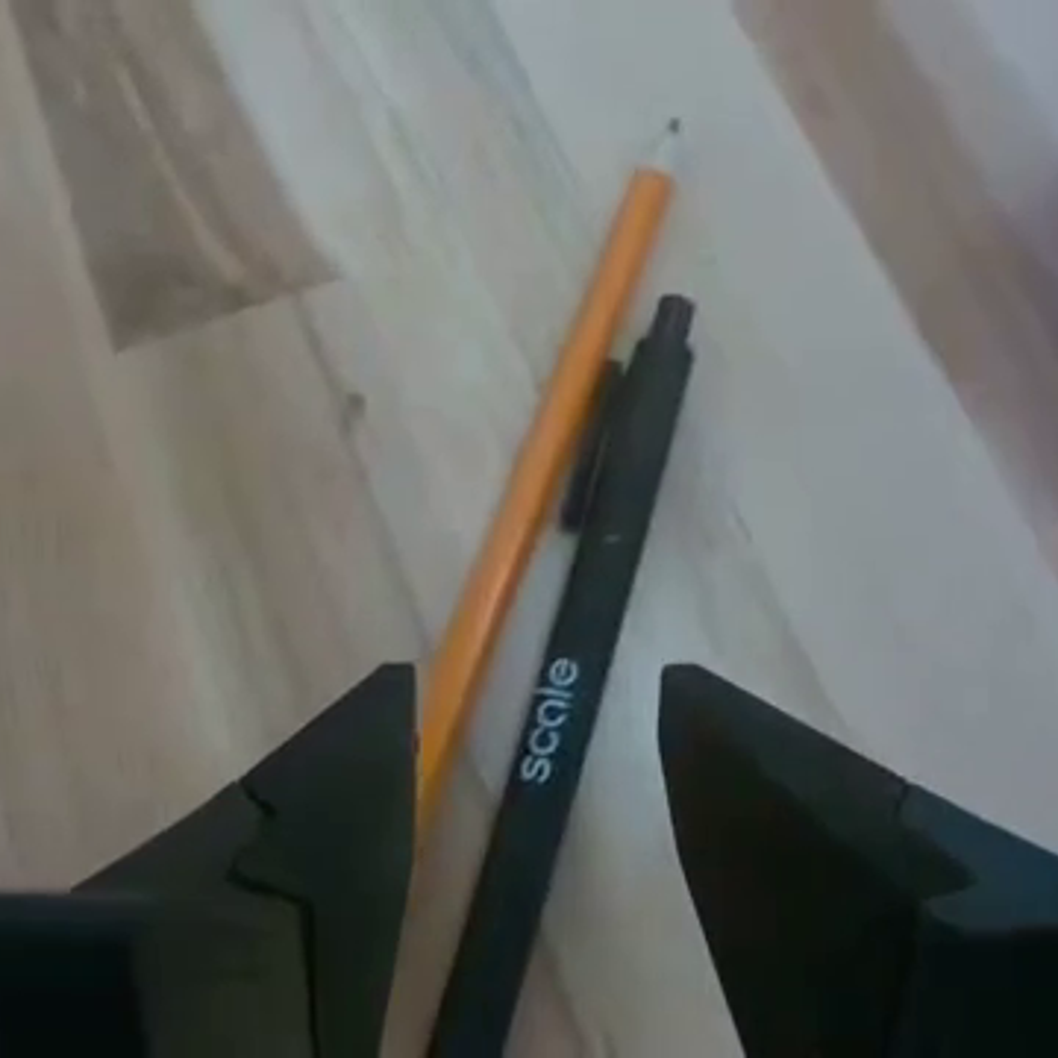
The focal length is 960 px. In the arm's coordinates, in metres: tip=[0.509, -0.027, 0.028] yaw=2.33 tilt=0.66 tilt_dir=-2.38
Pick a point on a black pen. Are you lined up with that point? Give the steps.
Black pen: at (559, 736)
Spot straight below the gripper: (526, 728)
Gap right in the image ≈ 0.004 m
Gap up in the image ≈ -0.001 m
Image right, in the arm's axes = (cos(yaw), sin(yaw)) = (cos(2.33), sin(2.33)) = (-0.688, 0.725)
Image up, in the arm's axes = (-sin(yaw), cos(yaw)) = (-0.725, -0.688)
Move = gap right × image right + gap up × image up = 0.004 × (-0.688, 0.725) + (-0.001) × (-0.725, -0.688) = (-0.002, 0.004) m
Target = tip + move = (0.509, -0.027) + (-0.002, 0.004) = (0.507, -0.023) m
Distance to move = √((-0.002)² + 0.004²) = 0.004 m
Lined up (within 0.02 m)? 0.004 < 0.02, so yes
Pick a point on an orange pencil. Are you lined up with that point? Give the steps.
Orange pencil: at (536, 471)
Spot straight below the gripper: (526, 728)
Gap right in the image ≈ 0.002 m
Gap up in the image ≈ 0.040 m
Image right, in the arm's axes = (cos(yaw), sin(yaw)) = (cos(2.33), sin(2.33)) = (-0.688, 0.725)
Image up, in the arm's axes = (-sin(yaw), cos(yaw)) = (-0.725, -0.688)
Move = gap right × image right + gap up × image up = 0.002 × (-0.688, 0.725) + 0.040 × (-0.725, -0.688) = (-0.030, -0.026) m
Target = tip + move = (0.509, -0.027) + (-0.030, -0.026) = (0.479, -0.053) m
Distance to move = √((-0.030)² + (-0.026)²) = 0.040 m
Lined up (within 0.02 m)? 0.040 ≥ 0.02, so no
